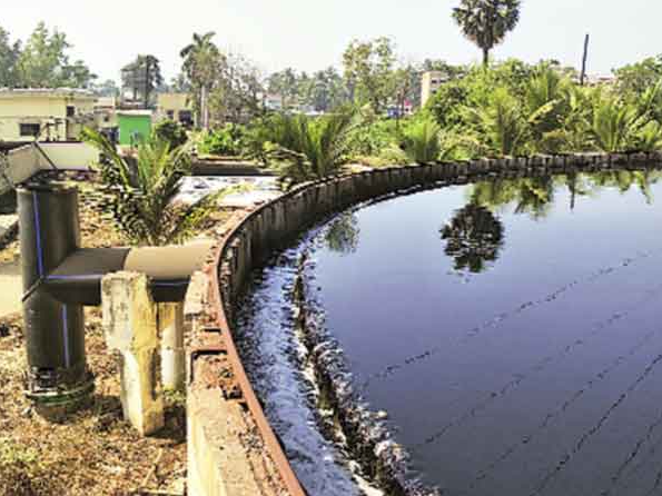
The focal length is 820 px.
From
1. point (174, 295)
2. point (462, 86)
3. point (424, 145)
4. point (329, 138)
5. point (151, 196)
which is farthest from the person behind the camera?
point (462, 86)

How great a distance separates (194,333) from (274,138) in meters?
12.3

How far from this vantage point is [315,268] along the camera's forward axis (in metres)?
10.7

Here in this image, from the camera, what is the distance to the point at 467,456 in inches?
206

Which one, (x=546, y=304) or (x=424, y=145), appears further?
(x=424, y=145)

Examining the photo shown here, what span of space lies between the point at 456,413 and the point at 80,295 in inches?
117

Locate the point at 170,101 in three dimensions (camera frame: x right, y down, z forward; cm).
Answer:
(-1339, -1222, 6831)

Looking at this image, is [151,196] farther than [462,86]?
No

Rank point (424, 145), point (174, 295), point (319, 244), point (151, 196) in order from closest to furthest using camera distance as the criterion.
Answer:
point (174, 295) < point (151, 196) < point (319, 244) < point (424, 145)

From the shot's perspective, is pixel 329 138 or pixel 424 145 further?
pixel 424 145

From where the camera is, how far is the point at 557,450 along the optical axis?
5363mm

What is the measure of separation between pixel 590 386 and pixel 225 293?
297 cm

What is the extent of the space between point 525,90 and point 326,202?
14.8 meters

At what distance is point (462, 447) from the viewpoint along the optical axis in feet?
17.6

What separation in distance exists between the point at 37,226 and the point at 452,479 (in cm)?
359

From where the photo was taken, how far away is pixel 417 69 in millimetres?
71073

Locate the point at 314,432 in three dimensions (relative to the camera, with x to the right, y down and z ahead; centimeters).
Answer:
(-12, 128, 566)

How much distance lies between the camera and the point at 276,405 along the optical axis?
603cm

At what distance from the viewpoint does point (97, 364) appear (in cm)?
768

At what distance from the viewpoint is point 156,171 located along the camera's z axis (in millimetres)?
8286

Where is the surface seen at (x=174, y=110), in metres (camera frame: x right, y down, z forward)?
(-12.96, -11.34, 67.49)

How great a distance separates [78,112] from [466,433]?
101ft

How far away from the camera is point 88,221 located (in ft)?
50.7
